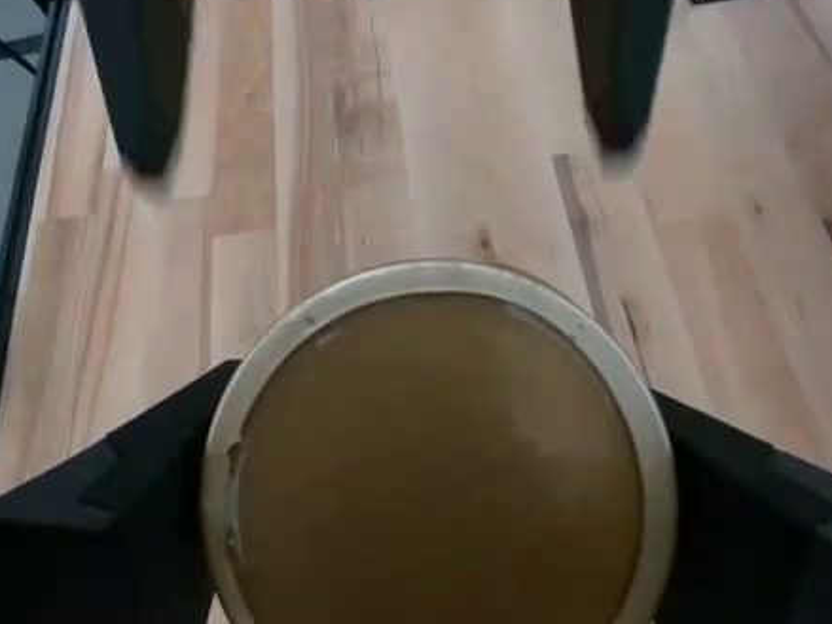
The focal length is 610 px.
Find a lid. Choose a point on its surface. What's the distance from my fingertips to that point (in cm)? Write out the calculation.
Where the fingertips would meet: pixel (421, 392), depth ~ 10.9 cm
Lid: pixel (442, 488), depth ~ 7.1 cm
Forward = object depth - fingertip depth = 7.1 - 10.9 = -3.8 cm
Right of the fingertips ~ -0.1 cm
Down from the fingertips ~ 0.5 cm
Straight-line distance = sqrt(forward**2 + right**2 + down**2) = sqrt((-3.8)**2 + (-0.1)**2 + 0.5**2) = 3.8 cm
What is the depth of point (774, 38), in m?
0.390
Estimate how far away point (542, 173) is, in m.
0.380
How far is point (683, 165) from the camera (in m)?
0.365
